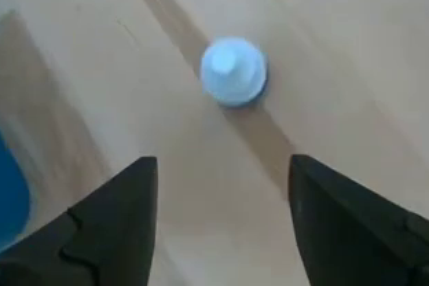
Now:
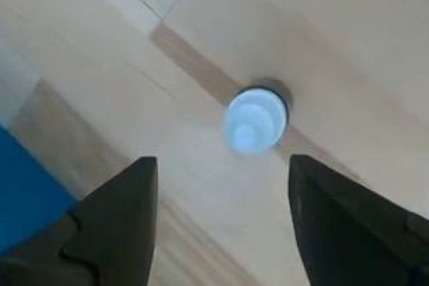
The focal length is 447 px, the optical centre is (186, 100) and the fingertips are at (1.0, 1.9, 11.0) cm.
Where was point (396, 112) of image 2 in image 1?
[369, 113]
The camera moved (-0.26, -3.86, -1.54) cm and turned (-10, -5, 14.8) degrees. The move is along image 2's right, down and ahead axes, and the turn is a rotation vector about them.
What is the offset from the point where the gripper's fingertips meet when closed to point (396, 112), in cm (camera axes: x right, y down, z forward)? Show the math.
Match in image 1: (369, 113)
Lens distortion: small
Without the rotation = (369, 113) rotated by (10, 5, -14.8) degrees = (407, -21)
Disparity in y = -21 - 112 = -133 px
Pixels from centre = -21 - 100 = -121 px
Depth = (focal length * move down - pixels from centre * move ahead) / disparity = (447 * (-3.86) - (-121) * (-1.54)) / (-133) = (-1725.42 - 186.34) / (-133) = -1911.76 / (-133) = 14.4 cm
Right of the camera = (x - centre x) * depth / focal length = (396 - 186) * 14.4 / 447 = 6.8 cm
Down from the camera = (y - centre y) * depth / focal length = (112 - 100) * 14.4 / 447 = 0.4 cm
From the fingertips = (right, down, depth) - fingertips = (6.8, 0.4, 14.4) - (1.0, 1.9, 11.0) = (5.8, -1.5, 3.4) cm
Would closing now pinch that exact spot? no
